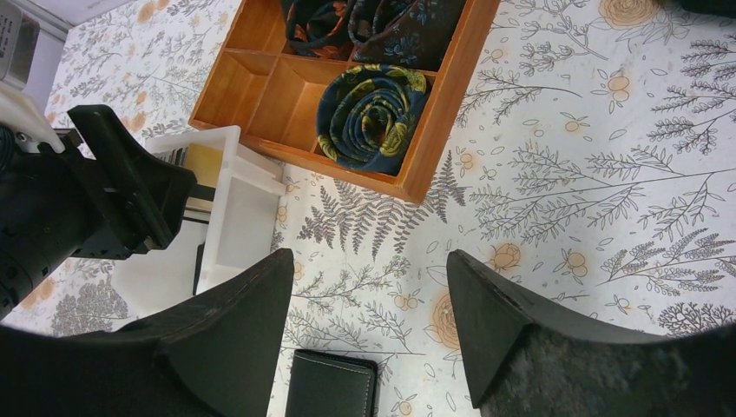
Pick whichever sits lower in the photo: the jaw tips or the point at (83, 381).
the point at (83, 381)
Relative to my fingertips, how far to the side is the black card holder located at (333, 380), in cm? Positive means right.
-2.8
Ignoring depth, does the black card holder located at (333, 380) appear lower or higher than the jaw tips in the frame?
lower
